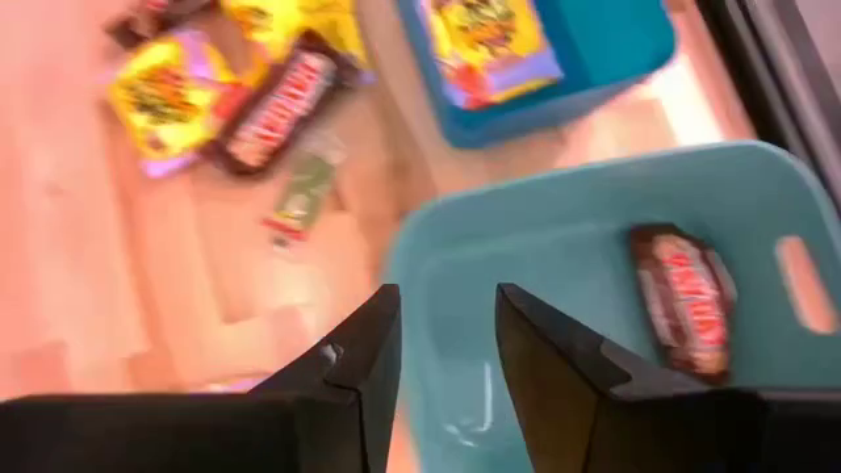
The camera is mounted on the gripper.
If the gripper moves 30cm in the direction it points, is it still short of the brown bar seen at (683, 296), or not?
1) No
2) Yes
1
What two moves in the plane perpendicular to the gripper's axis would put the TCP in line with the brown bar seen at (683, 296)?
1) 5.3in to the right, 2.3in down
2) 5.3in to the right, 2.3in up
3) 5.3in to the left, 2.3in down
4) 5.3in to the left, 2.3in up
1
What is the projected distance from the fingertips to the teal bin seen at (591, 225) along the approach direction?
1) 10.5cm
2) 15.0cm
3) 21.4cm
2
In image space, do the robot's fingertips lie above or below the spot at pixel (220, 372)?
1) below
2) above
2
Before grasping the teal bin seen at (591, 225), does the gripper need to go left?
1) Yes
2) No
2
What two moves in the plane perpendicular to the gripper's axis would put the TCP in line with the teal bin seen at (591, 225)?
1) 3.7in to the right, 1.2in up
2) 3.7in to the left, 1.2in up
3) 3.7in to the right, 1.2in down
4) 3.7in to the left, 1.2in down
3
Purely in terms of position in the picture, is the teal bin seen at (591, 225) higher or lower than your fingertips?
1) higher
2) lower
1
